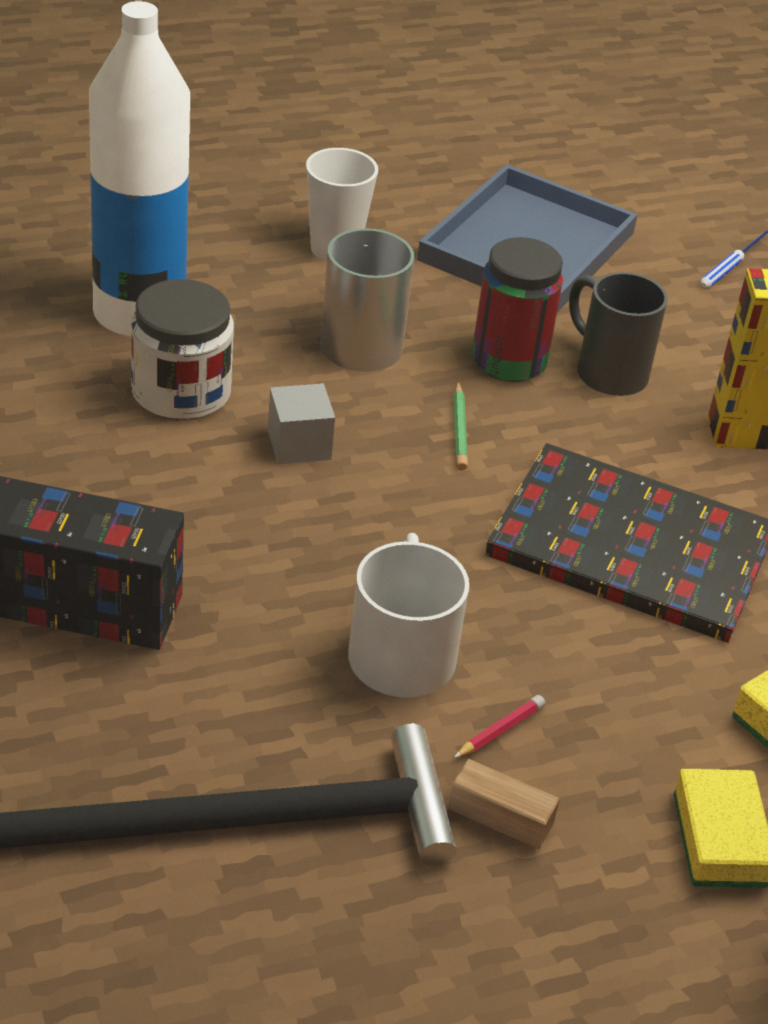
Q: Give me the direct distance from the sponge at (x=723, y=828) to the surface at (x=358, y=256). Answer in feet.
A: 2.2 feet
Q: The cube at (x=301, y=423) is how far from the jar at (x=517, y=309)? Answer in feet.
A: 0.8 feet
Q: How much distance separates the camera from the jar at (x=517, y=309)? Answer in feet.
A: 5.5 feet
